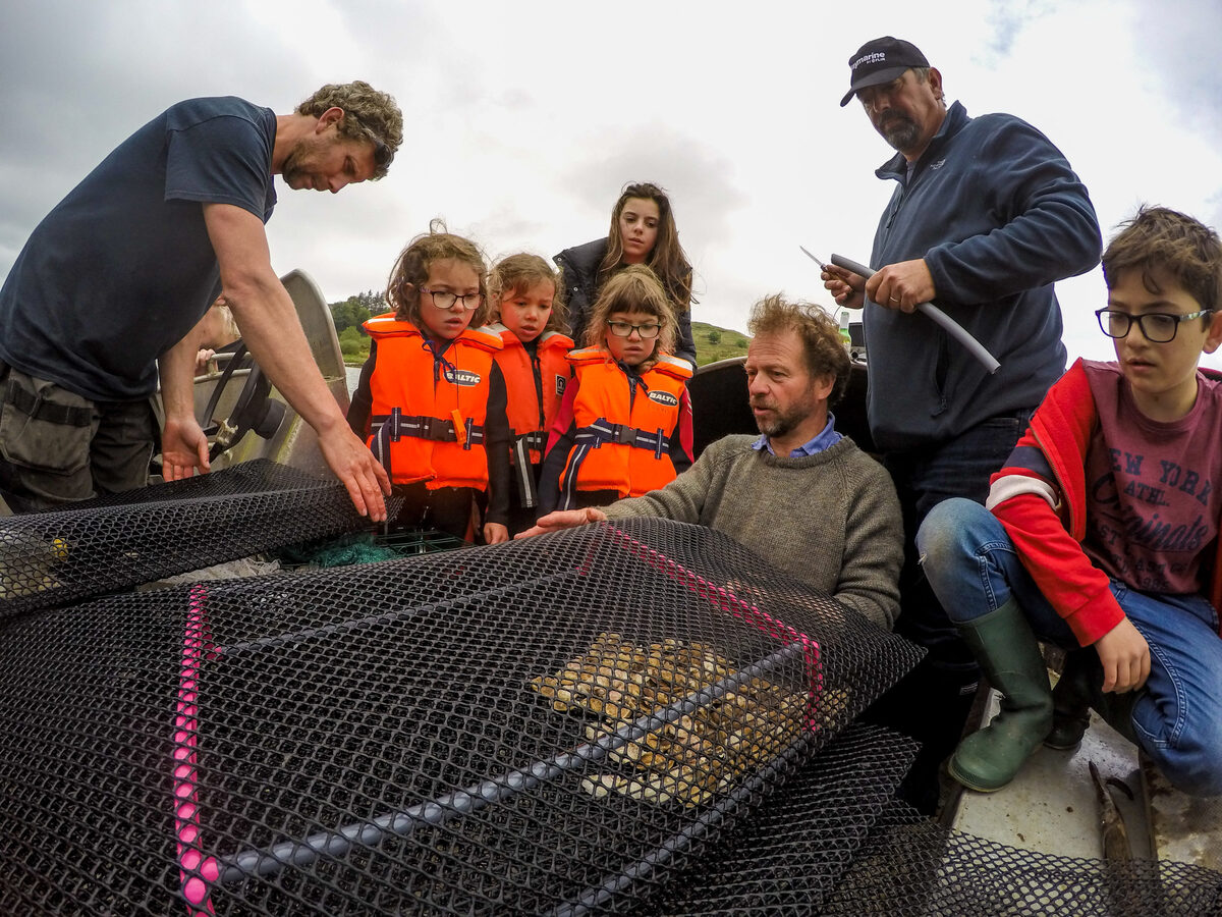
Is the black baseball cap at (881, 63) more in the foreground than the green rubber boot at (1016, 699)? no
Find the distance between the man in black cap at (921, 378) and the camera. 5.9 ft
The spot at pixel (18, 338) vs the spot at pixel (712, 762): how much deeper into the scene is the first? 2.5 ft
